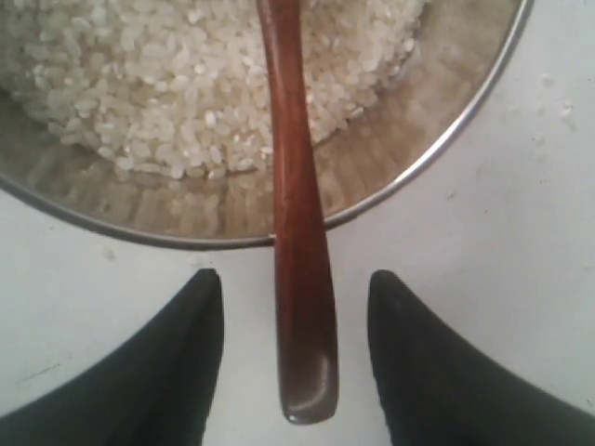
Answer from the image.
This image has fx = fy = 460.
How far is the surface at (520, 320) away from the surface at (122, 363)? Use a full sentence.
The real-world distance between the surface at (520, 320) and the surface at (122, 363) is approximately 219 mm.
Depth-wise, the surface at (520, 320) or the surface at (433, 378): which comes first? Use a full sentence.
Weighing the surface at (520, 320) against the surface at (433, 378) for camera distance, the nearer is the surface at (433, 378).
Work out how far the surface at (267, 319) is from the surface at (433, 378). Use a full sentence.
The surface at (267, 319) and the surface at (433, 378) are 126 mm apart.
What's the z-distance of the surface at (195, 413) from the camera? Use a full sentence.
From where the picture was taken, the surface at (195, 413) is about 96 mm away.
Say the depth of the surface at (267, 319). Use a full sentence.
The distance between the camera and the surface at (267, 319) comes out to 193 mm.
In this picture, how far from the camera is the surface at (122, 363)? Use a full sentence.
In camera coordinates, the surface at (122, 363) has a depth of 78 mm.
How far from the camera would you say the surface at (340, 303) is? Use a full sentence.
From the viewpoint of this photo, the surface at (340, 303) is 201 mm away.
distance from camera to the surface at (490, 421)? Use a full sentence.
The distance between the camera and the surface at (490, 421) comes out to 61 mm.
